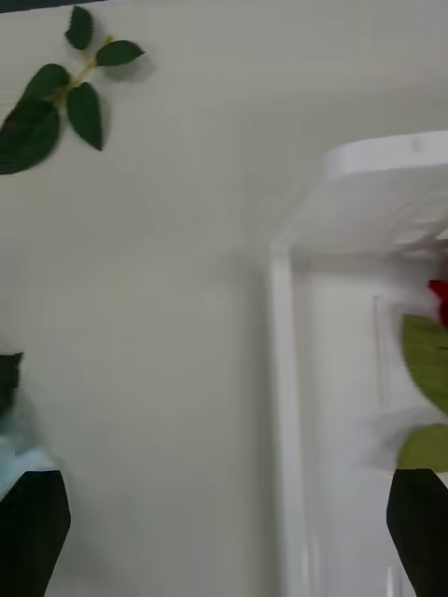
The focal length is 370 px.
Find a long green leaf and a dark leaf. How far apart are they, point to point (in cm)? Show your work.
Long green leaf: pixel (28, 133), depth ~ 31.1 cm
Dark leaf: pixel (83, 106), depth ~ 30.3 cm
Gap in the image plane ~ 5.4 cm
Depth gap = 31.1 - 30.3 = 0.8 cm
Total distance = sqrt(gap in the image plane**2 + depth gap**2) = sqrt(5.4**2 + 0.8**2) = 5.5 cm
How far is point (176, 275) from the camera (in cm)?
28.6
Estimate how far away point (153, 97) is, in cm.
30.0
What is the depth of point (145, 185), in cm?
29.6
